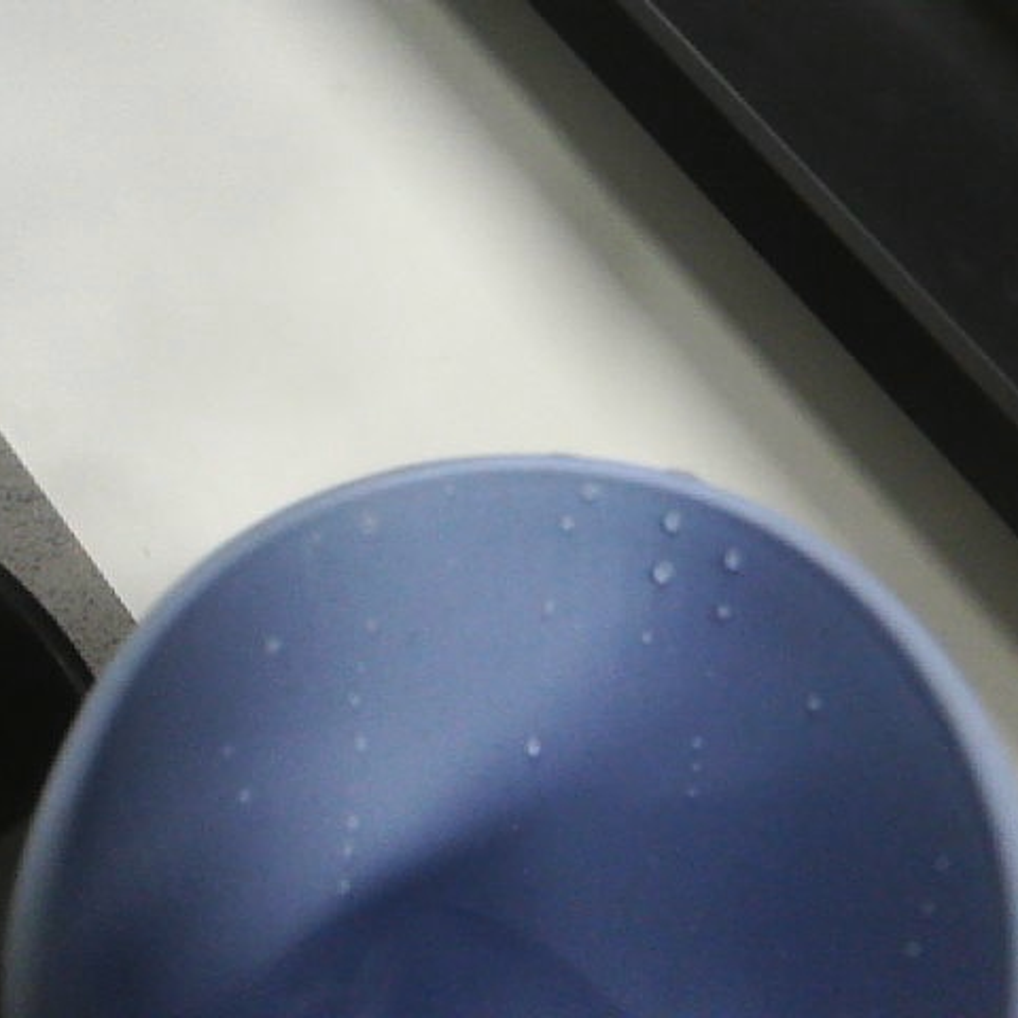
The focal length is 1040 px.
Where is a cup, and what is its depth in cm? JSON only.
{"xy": [546, 766], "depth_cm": 11.9}
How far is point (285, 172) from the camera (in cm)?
40.2
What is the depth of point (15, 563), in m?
0.456
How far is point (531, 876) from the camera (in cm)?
12.4
